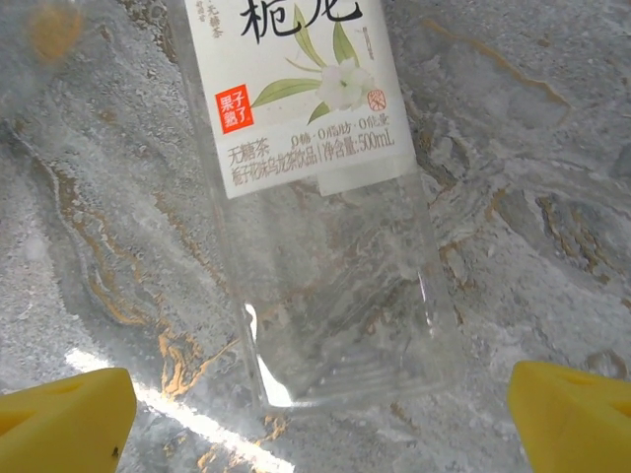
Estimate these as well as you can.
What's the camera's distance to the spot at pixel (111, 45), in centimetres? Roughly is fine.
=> 18 centimetres.
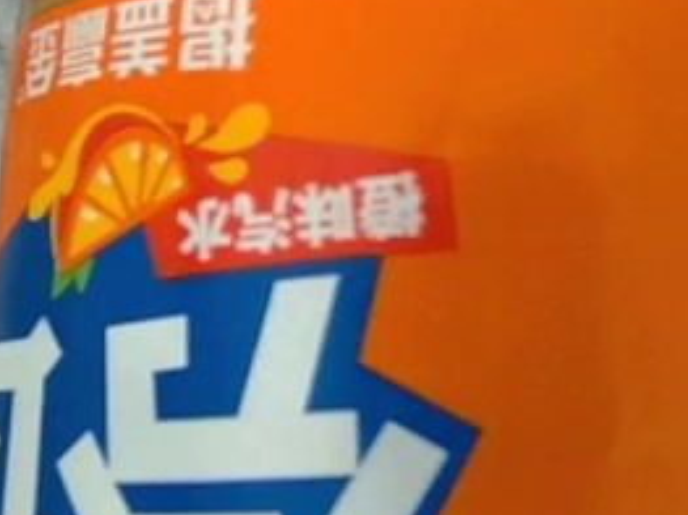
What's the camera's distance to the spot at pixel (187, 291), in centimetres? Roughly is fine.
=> 5 centimetres.
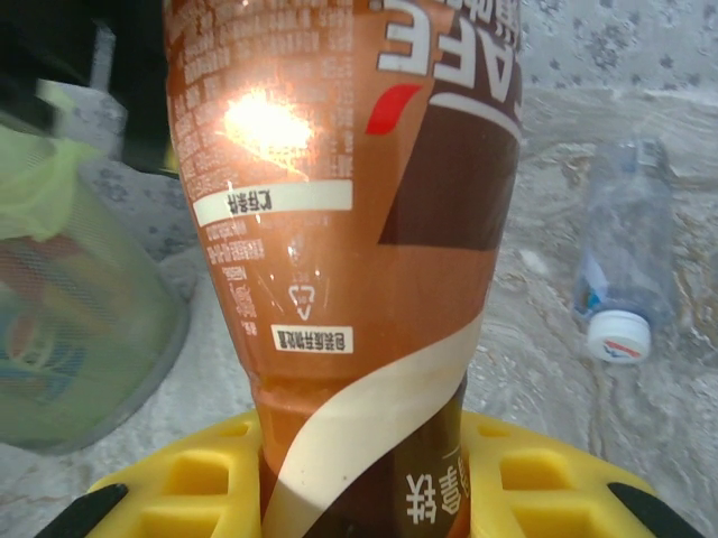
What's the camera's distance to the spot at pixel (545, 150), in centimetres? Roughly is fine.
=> 44 centimetres.
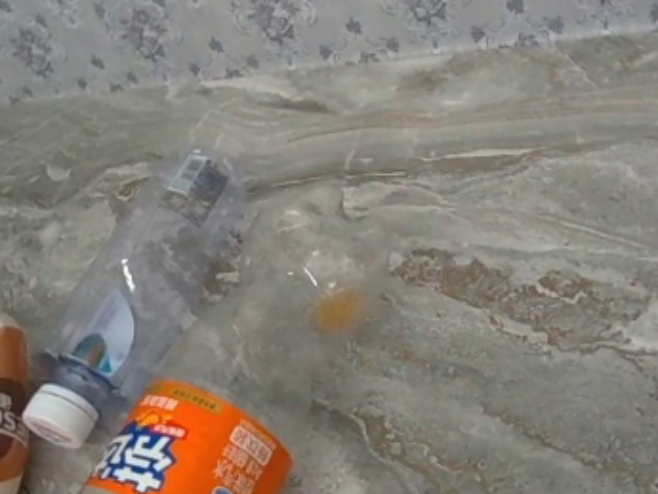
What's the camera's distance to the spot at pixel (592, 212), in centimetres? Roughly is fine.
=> 39 centimetres.
